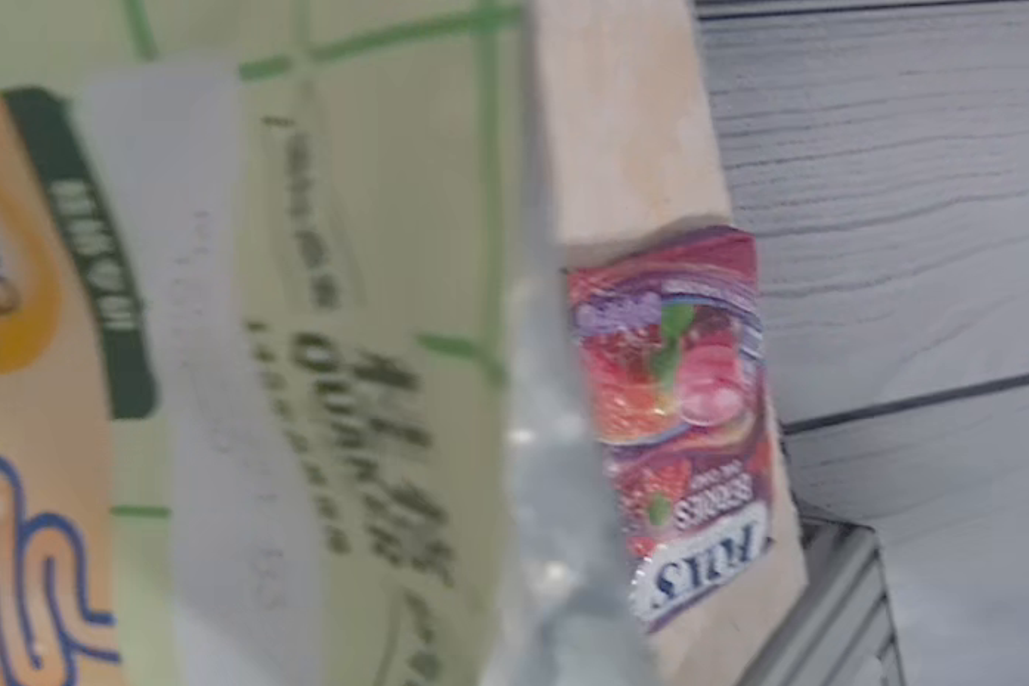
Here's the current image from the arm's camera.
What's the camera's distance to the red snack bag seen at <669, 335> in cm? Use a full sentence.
The red snack bag seen at <669, 335> appears at a camera distance of 39.2 cm.

